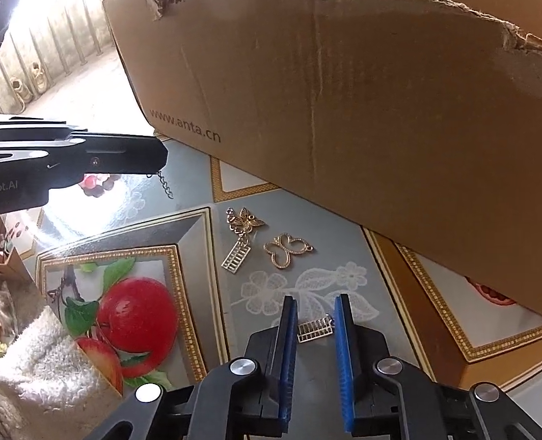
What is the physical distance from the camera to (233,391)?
71mm

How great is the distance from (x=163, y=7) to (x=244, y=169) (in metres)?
0.098

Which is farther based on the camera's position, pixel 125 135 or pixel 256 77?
pixel 125 135

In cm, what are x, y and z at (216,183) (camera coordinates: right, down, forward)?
(-3.2, -2.1, 17.9)

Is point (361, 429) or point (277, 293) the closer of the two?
point (361, 429)

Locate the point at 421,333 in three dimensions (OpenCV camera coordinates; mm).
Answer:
(61, 48, 112)

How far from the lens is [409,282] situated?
127mm

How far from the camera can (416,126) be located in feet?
0.271

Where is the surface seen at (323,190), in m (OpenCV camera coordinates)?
(0.023, -0.013, 0.139)

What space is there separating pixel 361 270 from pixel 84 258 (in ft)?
0.507

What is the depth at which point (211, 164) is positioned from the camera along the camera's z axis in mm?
190

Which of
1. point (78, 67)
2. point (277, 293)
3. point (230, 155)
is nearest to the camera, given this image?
point (277, 293)

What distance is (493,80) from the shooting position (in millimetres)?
55

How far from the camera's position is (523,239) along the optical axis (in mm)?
81

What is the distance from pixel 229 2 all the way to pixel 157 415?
4.91 inches

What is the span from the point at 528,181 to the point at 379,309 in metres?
0.080

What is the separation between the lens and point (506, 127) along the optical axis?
0.200 feet

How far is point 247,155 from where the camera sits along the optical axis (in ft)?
0.520

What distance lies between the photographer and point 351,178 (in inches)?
4.75

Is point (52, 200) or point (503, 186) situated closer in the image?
point (503, 186)

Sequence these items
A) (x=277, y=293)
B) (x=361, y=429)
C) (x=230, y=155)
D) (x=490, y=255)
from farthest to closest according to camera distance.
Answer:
(x=230, y=155), (x=277, y=293), (x=490, y=255), (x=361, y=429)

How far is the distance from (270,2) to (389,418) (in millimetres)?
121

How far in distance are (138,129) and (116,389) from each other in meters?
0.189
